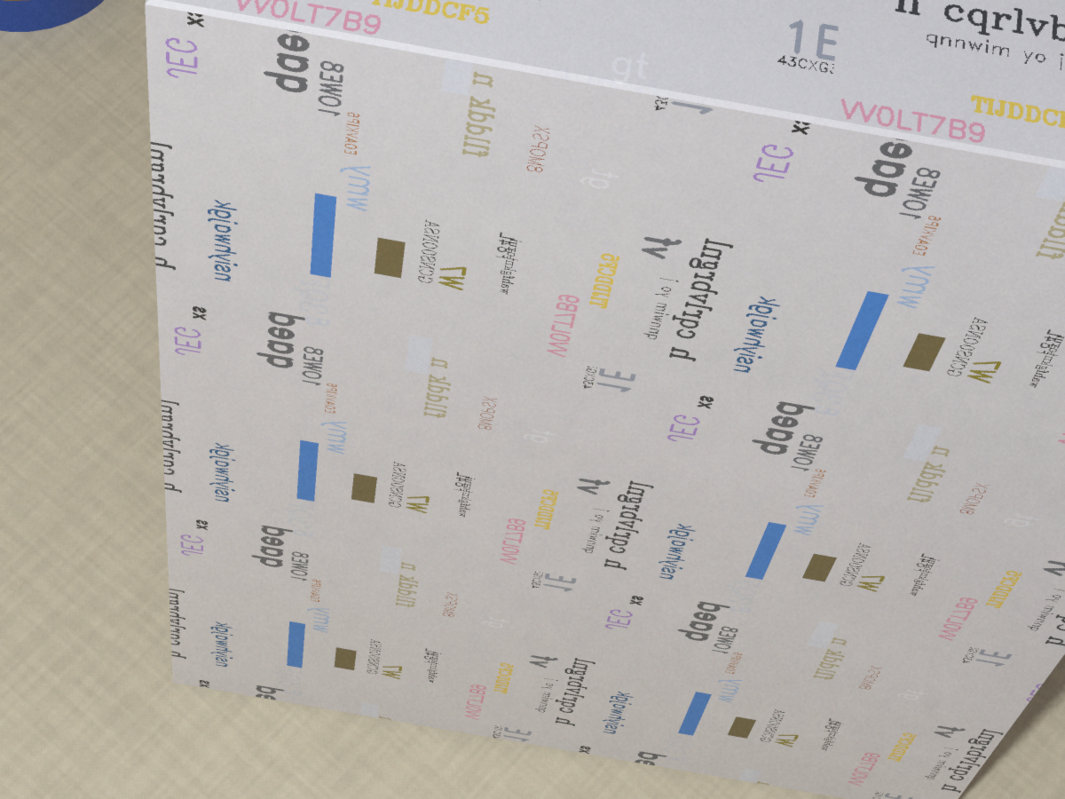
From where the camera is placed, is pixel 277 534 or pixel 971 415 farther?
pixel 277 534

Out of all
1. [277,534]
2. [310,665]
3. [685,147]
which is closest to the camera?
[685,147]

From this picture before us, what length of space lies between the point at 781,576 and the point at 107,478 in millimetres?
207

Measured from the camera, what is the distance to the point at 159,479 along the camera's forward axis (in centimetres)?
70.4

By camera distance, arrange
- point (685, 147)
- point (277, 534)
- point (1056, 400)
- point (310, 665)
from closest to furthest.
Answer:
point (685, 147), point (1056, 400), point (277, 534), point (310, 665)

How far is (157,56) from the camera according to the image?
435mm

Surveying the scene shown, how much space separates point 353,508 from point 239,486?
0.024m

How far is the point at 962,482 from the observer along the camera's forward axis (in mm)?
524

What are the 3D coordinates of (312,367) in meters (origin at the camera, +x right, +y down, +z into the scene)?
(-0.042, -0.006, 0.521)

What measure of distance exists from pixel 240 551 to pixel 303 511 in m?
0.029

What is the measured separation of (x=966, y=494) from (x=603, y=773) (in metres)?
0.181

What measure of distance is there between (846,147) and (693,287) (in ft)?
0.174

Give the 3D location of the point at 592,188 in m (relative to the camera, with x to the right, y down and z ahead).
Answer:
(0.010, -0.035, 0.451)

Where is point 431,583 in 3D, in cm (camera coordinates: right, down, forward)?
(-2.2, 4.0, 60.3)

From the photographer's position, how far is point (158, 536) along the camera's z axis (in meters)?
0.697

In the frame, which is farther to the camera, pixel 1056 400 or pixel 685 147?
pixel 1056 400

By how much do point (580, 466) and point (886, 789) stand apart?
17.4cm

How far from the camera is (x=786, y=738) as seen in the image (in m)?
0.653

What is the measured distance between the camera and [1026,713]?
0.699 m

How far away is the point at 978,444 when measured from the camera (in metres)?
0.510

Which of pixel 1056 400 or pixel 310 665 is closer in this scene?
pixel 1056 400

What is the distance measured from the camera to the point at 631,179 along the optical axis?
44.7 cm

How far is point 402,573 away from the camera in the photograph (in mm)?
600
